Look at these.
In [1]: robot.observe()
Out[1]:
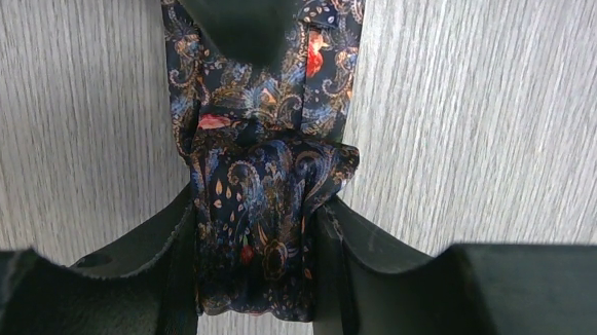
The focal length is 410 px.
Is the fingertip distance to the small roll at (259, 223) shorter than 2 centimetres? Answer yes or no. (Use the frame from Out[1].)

no

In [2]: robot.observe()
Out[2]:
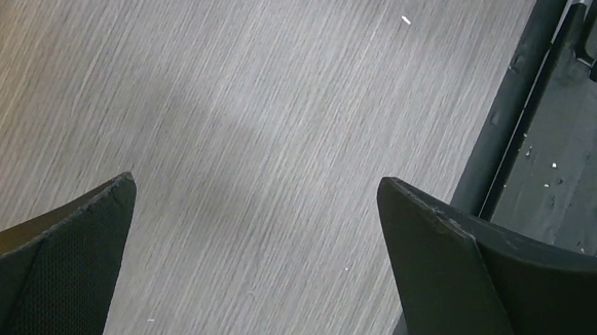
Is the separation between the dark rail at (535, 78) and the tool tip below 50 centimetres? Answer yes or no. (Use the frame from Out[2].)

yes

